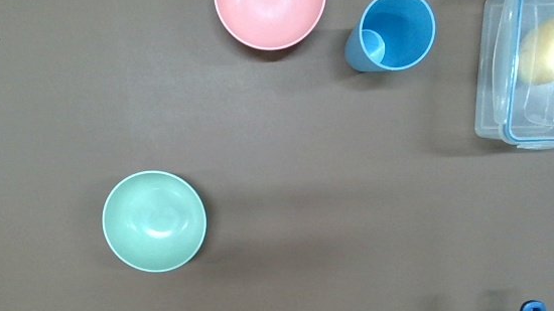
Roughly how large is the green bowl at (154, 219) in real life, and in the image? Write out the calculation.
Real size ≈ 13.4 cm
Edge pixels: (103, 221), (205, 221)
Apparent size = 205 - 103 = 102 px
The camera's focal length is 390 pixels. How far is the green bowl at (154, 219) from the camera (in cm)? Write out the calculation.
Depth = focal length · real size / apparent size = 390 · 13.4 / 102 = 51.2 cm
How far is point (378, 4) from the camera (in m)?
0.44
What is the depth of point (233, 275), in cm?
57.0
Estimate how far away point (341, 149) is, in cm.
54.3
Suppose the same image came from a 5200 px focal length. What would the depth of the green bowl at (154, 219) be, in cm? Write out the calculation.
Depth = focal length · real size / apparent size = 5200 · 13.4 / 102 = 683.1 cm
